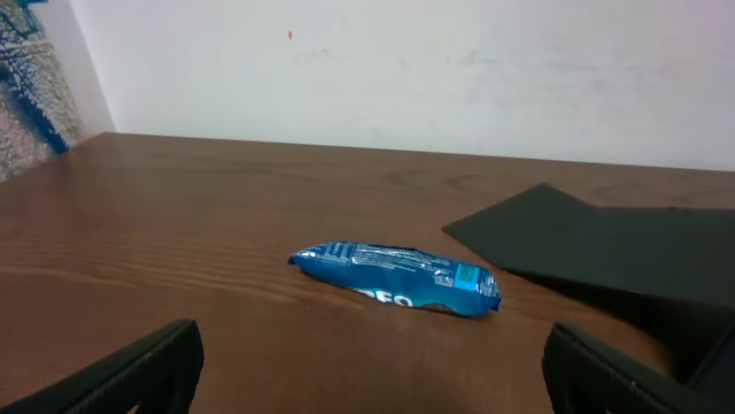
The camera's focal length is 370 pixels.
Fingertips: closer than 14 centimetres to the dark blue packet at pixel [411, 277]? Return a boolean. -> False
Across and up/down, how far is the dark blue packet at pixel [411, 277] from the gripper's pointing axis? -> Right 3.5 centimetres, then down 11.7 centimetres
